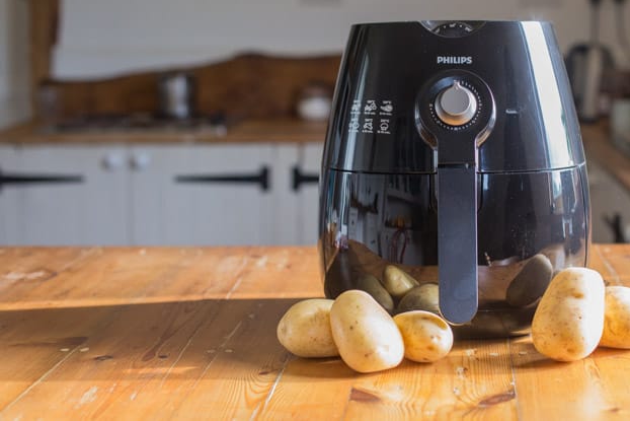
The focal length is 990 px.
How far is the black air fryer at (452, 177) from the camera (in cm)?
78.7
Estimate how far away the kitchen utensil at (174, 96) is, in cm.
348.4
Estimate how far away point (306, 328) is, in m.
0.741
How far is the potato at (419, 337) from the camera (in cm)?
72.6
